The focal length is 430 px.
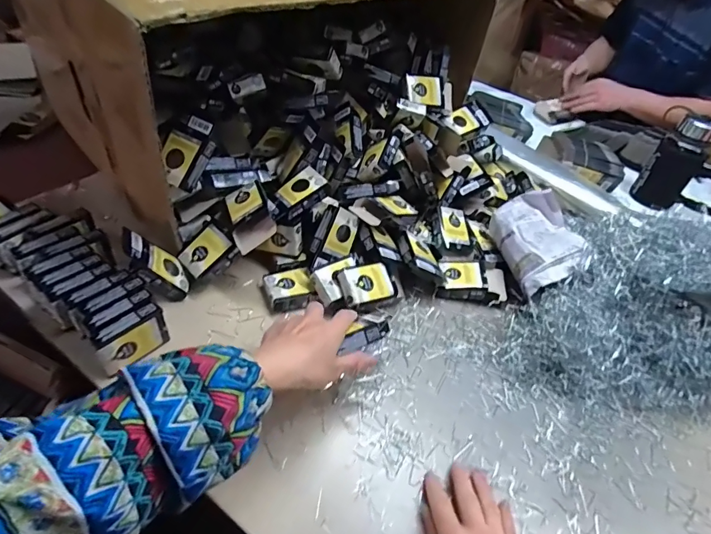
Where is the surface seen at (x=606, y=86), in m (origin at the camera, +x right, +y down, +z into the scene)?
(0.636, -0.456, 1.089)

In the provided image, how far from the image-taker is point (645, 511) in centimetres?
43.5

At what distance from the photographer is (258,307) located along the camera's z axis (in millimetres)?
560

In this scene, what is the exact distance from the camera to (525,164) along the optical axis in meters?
0.816

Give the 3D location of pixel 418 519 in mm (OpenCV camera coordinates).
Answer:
(59, 236, 402)

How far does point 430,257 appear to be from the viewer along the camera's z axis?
627 mm

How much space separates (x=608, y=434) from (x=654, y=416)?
0.070 m

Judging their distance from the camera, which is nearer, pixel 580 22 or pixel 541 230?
pixel 541 230

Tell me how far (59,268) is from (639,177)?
1.016m

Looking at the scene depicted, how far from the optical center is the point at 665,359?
517 mm

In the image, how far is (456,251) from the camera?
656 mm

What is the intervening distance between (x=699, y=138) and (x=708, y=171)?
0.251 m

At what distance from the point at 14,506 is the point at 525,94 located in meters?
2.372

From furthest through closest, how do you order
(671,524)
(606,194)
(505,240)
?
(606,194) > (505,240) > (671,524)

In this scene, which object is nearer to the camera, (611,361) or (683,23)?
(611,361)

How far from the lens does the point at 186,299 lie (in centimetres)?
54.9

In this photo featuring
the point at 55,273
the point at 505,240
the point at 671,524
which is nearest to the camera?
the point at 671,524

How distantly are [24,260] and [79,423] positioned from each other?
1.098ft

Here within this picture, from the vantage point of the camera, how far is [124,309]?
1.539 ft

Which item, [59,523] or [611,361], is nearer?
[59,523]

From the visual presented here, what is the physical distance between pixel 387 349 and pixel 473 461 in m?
0.157

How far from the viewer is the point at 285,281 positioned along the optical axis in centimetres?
56.5

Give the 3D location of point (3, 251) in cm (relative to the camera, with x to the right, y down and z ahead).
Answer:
(-43.2, -1.9, 52.6)
